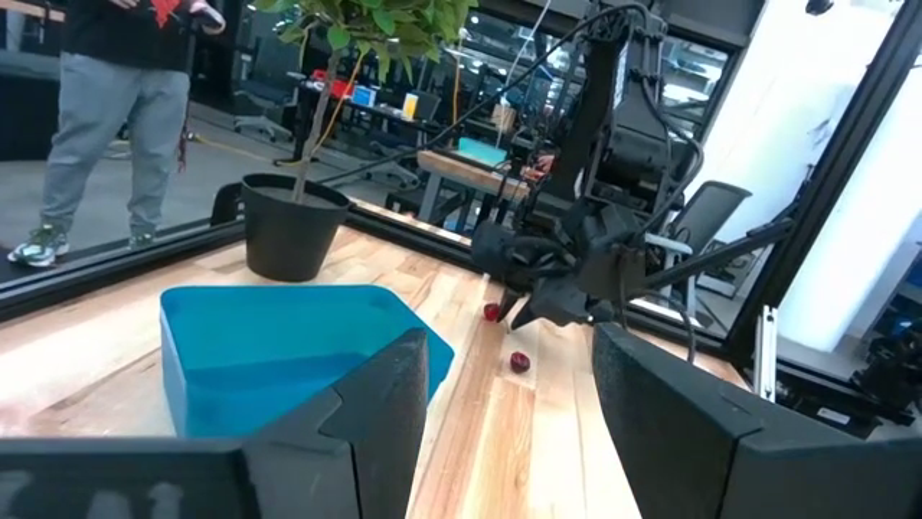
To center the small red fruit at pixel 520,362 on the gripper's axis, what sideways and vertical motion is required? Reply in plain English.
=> Move the gripper 49 millimeters to the right and 222 millimeters down.
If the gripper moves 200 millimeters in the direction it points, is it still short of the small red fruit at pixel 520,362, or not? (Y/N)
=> Y
